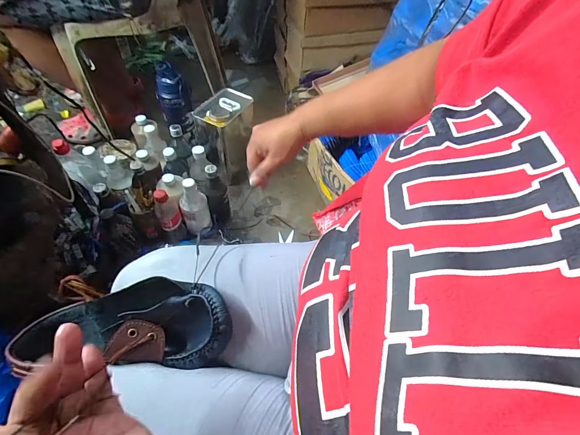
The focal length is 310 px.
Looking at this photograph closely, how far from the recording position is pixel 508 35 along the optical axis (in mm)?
194

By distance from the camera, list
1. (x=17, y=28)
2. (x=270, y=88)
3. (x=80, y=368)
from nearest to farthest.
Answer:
(x=80, y=368)
(x=17, y=28)
(x=270, y=88)

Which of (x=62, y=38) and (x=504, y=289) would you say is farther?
(x=62, y=38)

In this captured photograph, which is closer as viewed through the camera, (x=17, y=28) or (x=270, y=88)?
(x=17, y=28)

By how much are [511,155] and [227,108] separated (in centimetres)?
79.7

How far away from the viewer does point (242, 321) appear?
1.074 feet

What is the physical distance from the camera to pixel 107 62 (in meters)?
1.153

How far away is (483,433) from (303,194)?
0.891 meters

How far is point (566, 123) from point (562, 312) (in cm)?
8.9

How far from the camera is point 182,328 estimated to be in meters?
0.329

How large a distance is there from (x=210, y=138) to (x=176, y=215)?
0.292 meters

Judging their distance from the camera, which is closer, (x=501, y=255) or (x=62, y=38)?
(x=501, y=255)

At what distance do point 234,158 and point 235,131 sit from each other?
0.395 feet

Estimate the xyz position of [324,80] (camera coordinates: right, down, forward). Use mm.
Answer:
(113, -449, 1028)

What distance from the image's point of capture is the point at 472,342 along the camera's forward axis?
0.400 feet

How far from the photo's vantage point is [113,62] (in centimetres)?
117.5

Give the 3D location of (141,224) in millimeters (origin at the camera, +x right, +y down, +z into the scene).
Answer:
(-382, 18, 806)

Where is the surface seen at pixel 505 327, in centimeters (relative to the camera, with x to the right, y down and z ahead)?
(8.2, 4.2, 11.9)

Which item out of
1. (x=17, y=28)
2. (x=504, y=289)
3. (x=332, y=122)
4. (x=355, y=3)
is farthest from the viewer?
(x=355, y=3)

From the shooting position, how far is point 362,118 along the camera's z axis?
411 mm

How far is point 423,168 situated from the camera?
18.2 cm

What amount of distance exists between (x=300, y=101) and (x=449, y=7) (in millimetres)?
546

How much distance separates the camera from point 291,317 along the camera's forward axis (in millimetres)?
331
